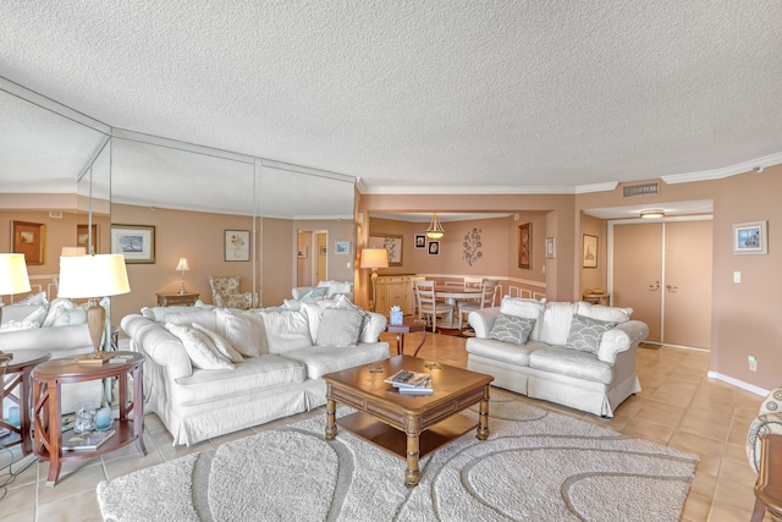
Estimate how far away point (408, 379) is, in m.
2.686
